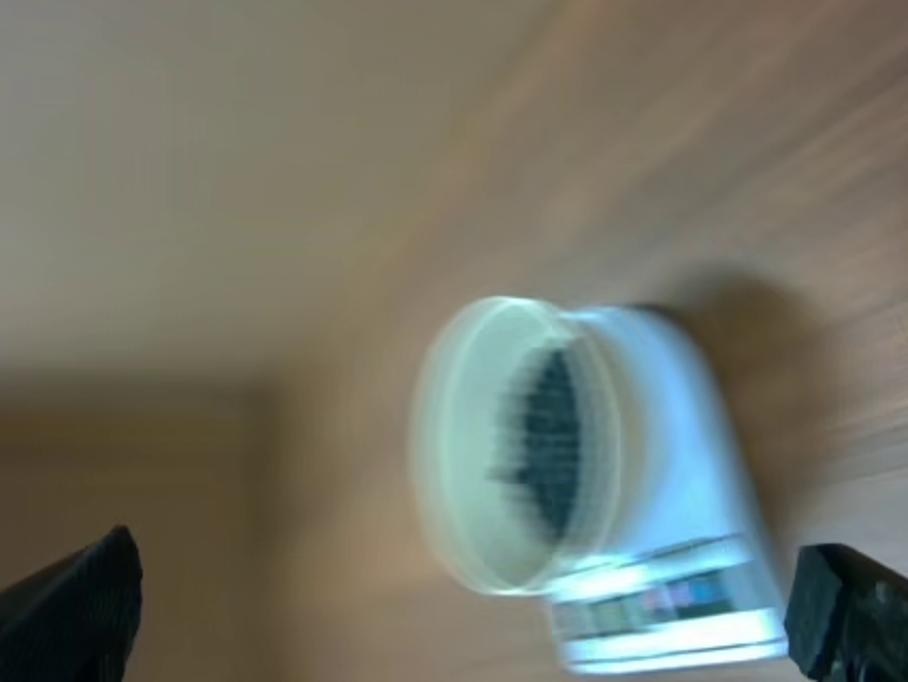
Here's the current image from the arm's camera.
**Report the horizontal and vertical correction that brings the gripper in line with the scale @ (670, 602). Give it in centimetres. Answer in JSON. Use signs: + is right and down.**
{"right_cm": 10.9, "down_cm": 23.9}

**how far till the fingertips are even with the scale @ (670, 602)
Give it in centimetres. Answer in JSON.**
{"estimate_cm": 22.0}

